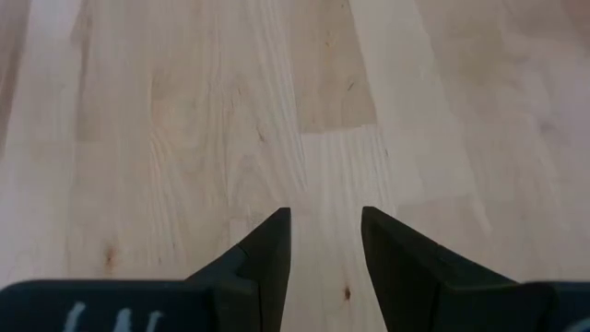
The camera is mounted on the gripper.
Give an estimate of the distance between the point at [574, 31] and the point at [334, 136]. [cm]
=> 17.3 cm
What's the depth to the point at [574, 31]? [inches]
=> 7.6 in
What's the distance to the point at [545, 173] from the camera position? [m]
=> 0.164 m
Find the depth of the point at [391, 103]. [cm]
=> 18.1 cm
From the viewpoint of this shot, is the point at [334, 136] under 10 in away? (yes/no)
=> yes
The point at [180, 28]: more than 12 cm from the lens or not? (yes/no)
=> yes
